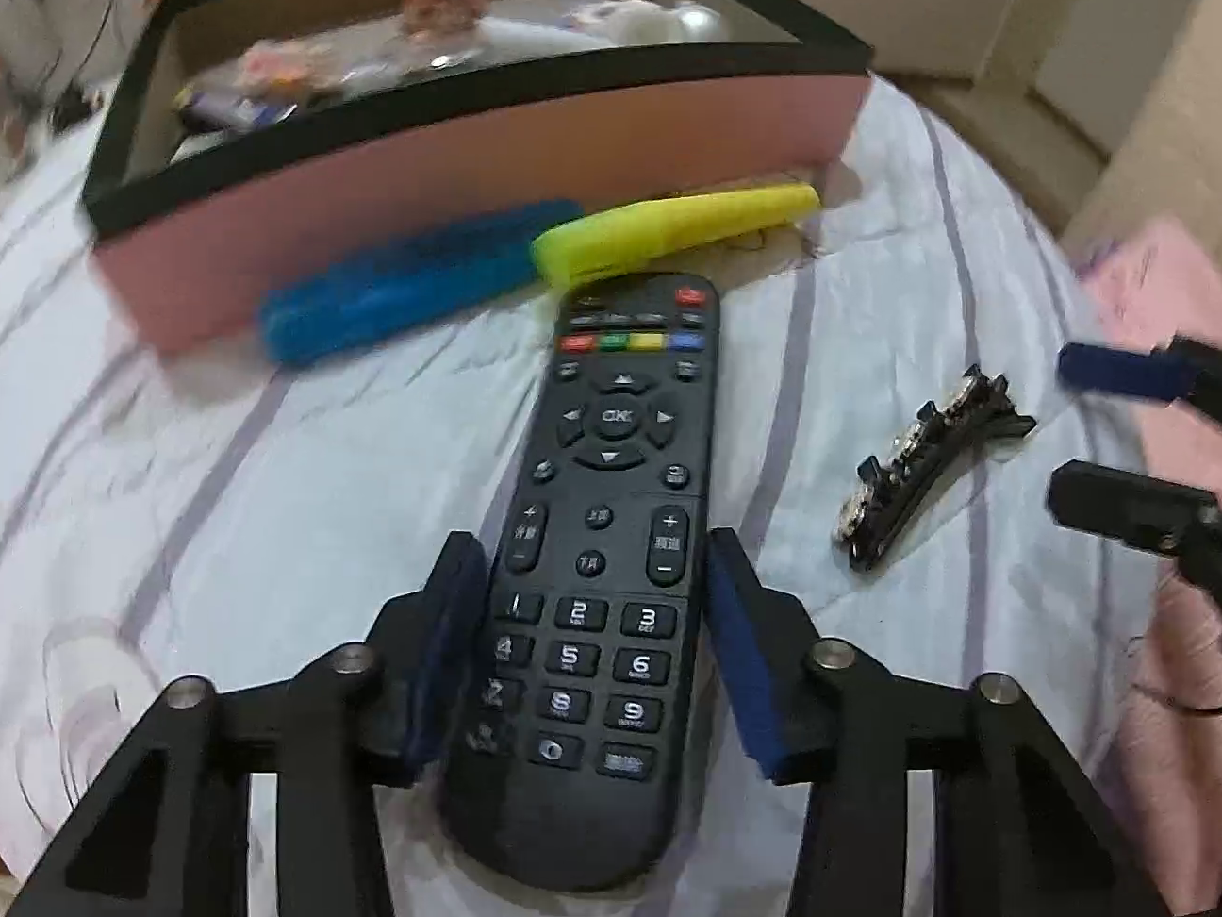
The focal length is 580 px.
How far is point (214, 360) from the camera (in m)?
0.142
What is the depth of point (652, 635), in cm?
10.2
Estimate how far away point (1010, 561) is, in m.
0.128
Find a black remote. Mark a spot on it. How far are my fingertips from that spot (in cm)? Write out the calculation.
Where the fingertips would meet: at (583, 548), depth ≈ 13.1 cm
Black remote: at (601, 579), depth ≈ 11.1 cm
Forward = object depth − fingertip depth = 11.1 − 13.1 = -2.0 cm
Right of the fingertips ≈ 0.3 cm
Down from the fingertips ≈ 0.1 cm
Straight-line distance = √(forward² + right² + down²) = √((-2.0)² + 0.3² + 0.1²) = 2.0 cm
